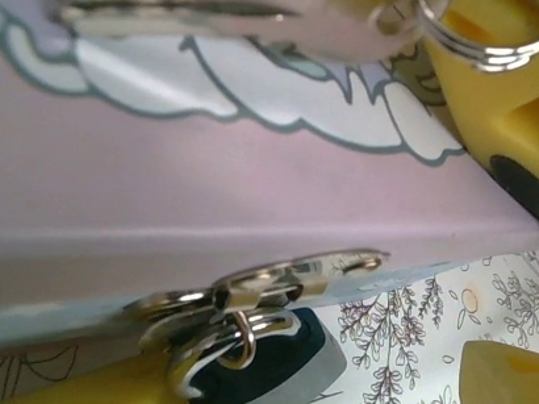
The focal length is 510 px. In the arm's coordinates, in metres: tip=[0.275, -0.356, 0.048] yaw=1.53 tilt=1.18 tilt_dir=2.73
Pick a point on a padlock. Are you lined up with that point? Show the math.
Padlock: pixel (279, 354)
Spot straight below the gripper: (333, 364)
Error right in the picture ≈ -0.015 m
Error up in the picture ≈ -0.001 m
Picture right, in the arm's axes = (cos(yaw), sin(yaw)) = (cos(1.53), sin(1.53)) = (0.041, 0.999)
Picture up, in the arm's axes = (-sin(yaw), cos(yaw)) = (-0.999, 0.041)
Move = error right · picture right + error up · picture up = -0.015 · (0.041, 0.999) + (-0.001) · (-0.999, 0.041) = (0.000, -0.015) m
New position = tip + move = (0.275, -0.356) + (0.000, -0.015) = (0.275, -0.371) m
Length of the move = √(0.000² + (-0.015)²) = 0.015 m
Lined up (within 0.02 m)? 0.015 < 0.02, so yes
